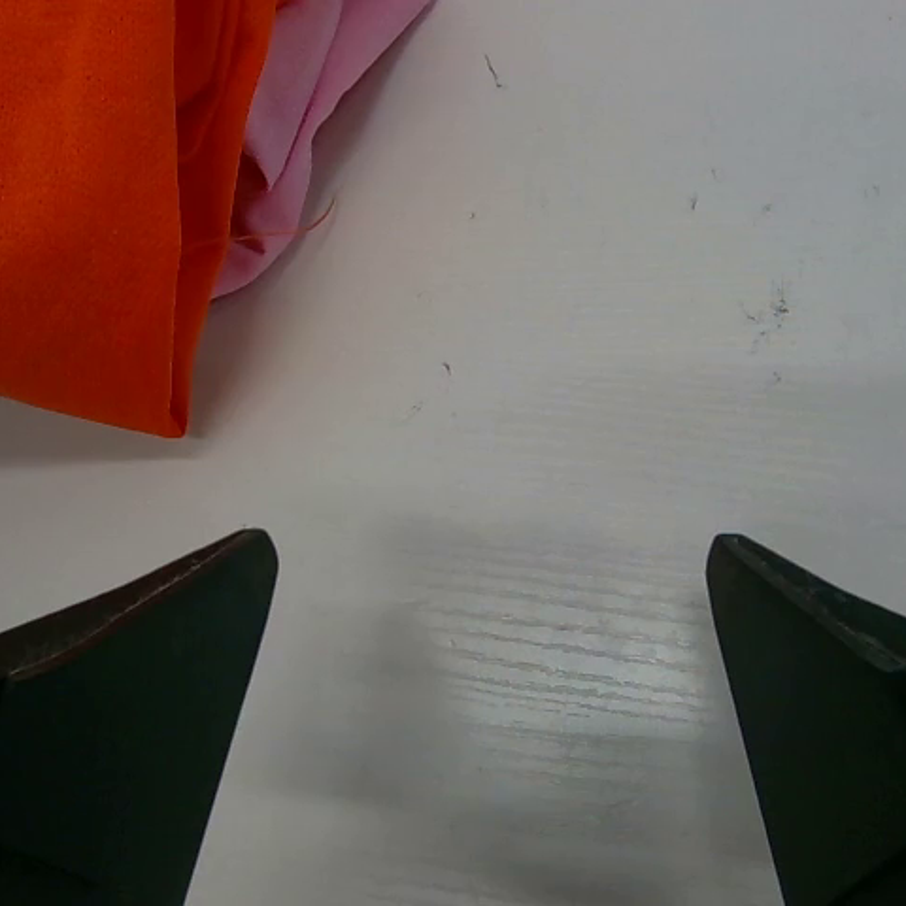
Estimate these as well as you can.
**Pushing the pale pink cloth t-shirt at pixel (308, 133) leftward: does that bring it nearer the image centre?
A. yes
B. no**
B

**Which side edge of the frame is the orange cloth t-shirt at pixel (53, 189) farthest from: left or right?
A. left
B. right**
B

